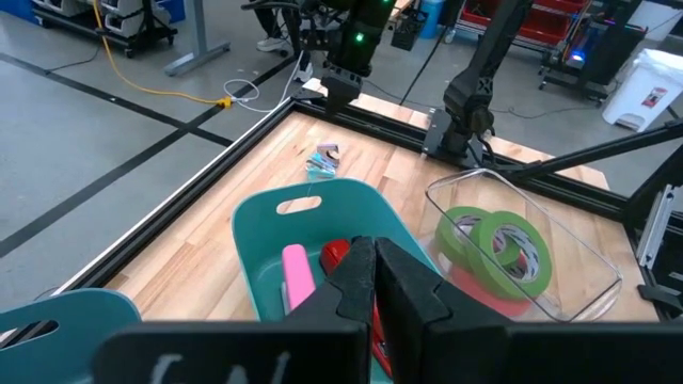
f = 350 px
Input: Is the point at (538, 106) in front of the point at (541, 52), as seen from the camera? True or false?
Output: true
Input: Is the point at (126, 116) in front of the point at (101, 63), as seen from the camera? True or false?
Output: true
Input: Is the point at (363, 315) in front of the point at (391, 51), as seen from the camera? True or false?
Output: true
